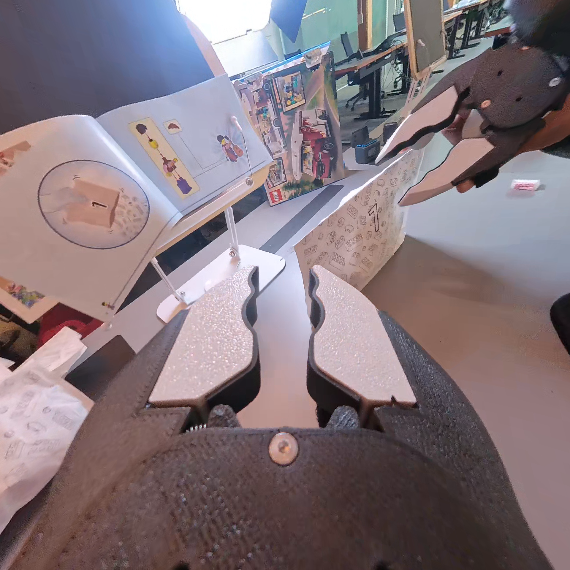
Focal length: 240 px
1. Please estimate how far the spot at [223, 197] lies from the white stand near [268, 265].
About 16.7 centimetres
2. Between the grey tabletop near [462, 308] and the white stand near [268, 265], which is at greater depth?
The white stand
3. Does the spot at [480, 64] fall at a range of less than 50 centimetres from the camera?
Yep
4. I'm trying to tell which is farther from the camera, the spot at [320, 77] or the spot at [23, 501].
The spot at [320, 77]
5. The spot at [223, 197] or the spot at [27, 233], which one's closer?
The spot at [27, 233]
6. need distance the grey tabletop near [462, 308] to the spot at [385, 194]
About 17.6 centimetres
